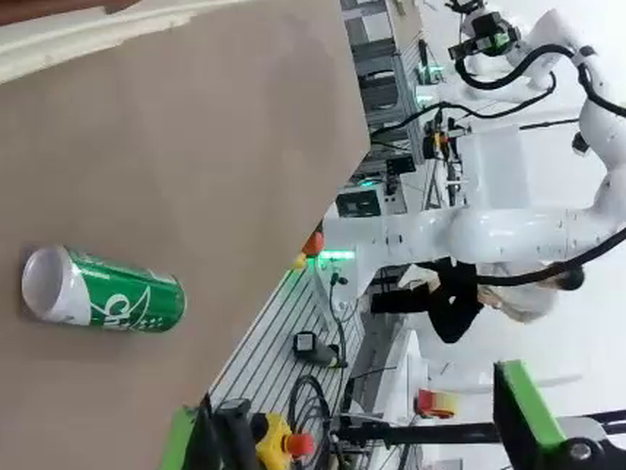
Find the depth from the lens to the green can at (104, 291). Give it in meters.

Approximately 0.346 m.

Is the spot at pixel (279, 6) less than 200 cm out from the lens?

Yes.

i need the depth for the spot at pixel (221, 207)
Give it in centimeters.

Approximately 59.8 cm.

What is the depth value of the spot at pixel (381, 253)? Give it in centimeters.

Approximately 112.4 cm.

